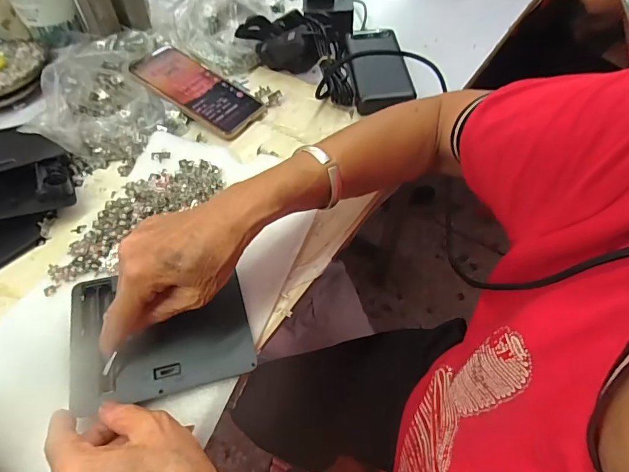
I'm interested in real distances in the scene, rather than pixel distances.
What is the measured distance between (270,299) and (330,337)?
745 millimetres

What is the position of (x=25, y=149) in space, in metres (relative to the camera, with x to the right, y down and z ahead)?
(-0.298, -0.090, 0.430)

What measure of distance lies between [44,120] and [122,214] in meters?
0.155

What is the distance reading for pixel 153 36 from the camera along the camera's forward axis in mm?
532

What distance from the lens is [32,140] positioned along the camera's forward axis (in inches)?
17.32

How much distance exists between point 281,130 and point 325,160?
179 millimetres

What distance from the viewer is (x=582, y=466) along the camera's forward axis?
21.7cm

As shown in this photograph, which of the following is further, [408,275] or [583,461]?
[408,275]

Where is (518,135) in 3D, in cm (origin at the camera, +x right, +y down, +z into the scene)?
(14.4, -7.1, 29.5)

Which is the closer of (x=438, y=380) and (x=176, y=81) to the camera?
(x=438, y=380)

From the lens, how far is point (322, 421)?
1.878 feet

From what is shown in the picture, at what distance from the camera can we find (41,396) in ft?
0.997

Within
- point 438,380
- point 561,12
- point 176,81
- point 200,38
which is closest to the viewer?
point 438,380

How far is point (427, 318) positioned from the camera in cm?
120.2

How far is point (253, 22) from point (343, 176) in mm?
346

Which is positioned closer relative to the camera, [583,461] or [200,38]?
[583,461]

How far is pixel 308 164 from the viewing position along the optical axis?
0.335 m

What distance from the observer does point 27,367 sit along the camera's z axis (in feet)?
1.037

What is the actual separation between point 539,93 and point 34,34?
61.7 centimetres

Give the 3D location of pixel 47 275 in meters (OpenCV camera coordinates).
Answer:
(-0.241, 0.035, 0.377)

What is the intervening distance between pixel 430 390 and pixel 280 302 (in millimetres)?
190

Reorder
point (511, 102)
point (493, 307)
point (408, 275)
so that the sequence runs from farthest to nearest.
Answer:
1. point (408, 275)
2. point (493, 307)
3. point (511, 102)

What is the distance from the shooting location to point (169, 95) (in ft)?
1.625
